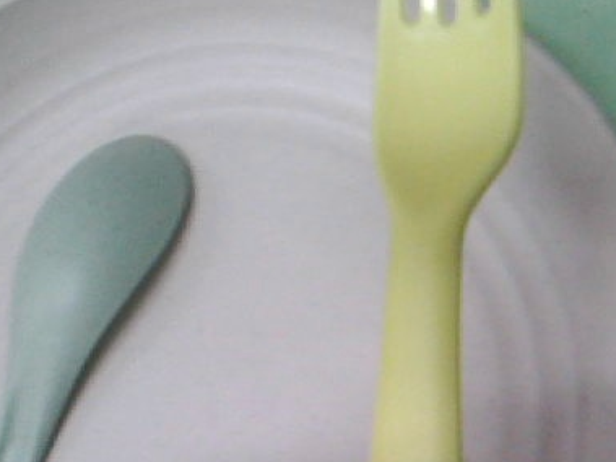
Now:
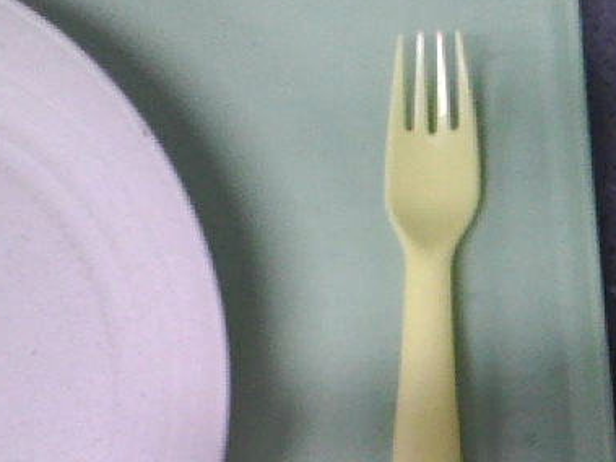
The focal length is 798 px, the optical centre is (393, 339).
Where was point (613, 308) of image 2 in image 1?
out of view
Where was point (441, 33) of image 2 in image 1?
out of view
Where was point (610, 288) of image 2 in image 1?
out of view
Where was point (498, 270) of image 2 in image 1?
out of view
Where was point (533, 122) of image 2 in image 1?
out of view
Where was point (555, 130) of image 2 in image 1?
out of view
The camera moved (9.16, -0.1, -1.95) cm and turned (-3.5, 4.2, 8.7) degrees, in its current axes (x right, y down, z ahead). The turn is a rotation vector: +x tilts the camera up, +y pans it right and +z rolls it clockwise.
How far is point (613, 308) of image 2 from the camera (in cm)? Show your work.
Match in image 1: out of view, so can't triangulate
Depth ≈ 21.4 cm
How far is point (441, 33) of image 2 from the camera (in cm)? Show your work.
Match in image 1: out of view, so can't triangulate
Depth ≈ 21.9 cm
